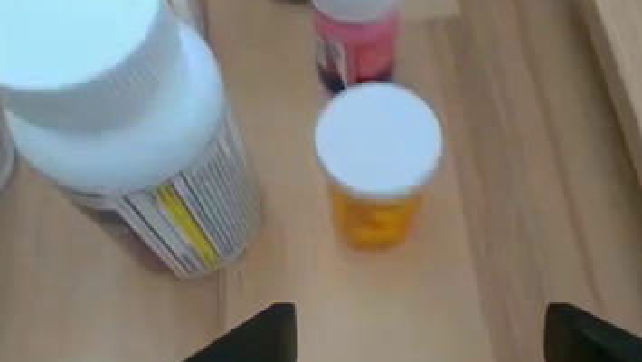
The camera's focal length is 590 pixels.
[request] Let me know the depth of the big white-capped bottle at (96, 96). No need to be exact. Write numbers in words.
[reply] fifteen centimetres
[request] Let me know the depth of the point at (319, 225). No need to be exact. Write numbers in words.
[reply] twenty-seven centimetres
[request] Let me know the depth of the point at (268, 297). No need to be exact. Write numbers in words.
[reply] twenty-five centimetres
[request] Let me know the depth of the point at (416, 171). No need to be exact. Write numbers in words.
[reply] twenty centimetres
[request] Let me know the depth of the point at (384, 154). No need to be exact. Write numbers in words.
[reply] twenty-one centimetres
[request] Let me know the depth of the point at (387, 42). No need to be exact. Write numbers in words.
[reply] twenty-six centimetres
